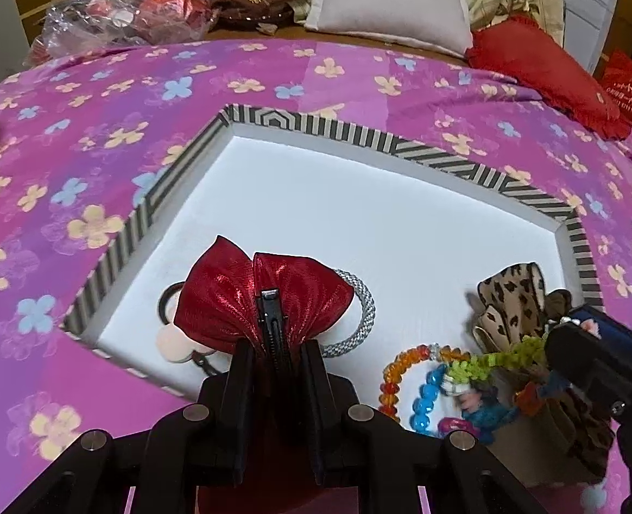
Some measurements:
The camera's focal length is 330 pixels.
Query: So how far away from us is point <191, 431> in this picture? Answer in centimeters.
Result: Looks like 6.7 centimeters.
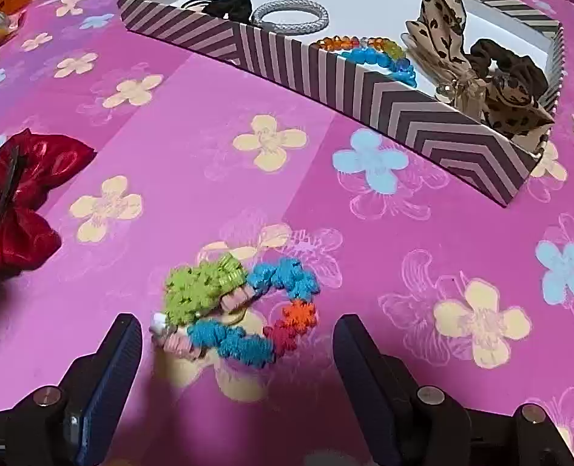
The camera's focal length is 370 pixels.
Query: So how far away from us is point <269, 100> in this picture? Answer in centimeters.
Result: Looks like 21.0 centimeters.
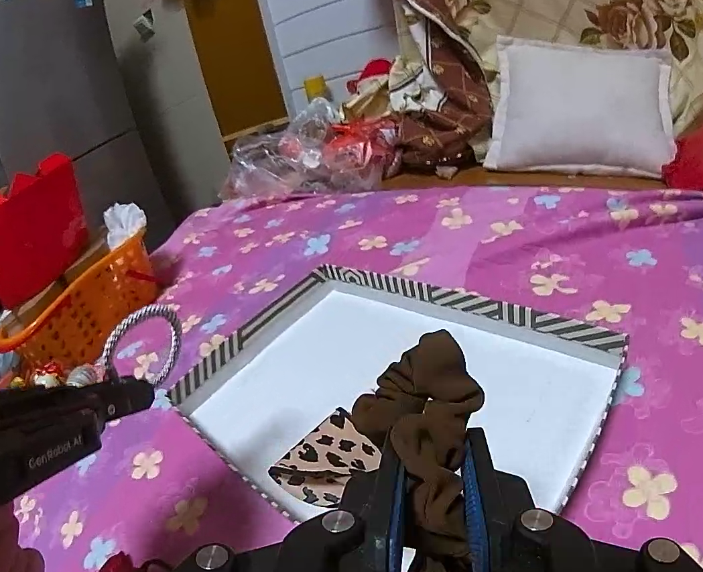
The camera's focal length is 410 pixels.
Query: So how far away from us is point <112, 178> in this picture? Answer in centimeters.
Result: Looks like 123.8 centimeters.
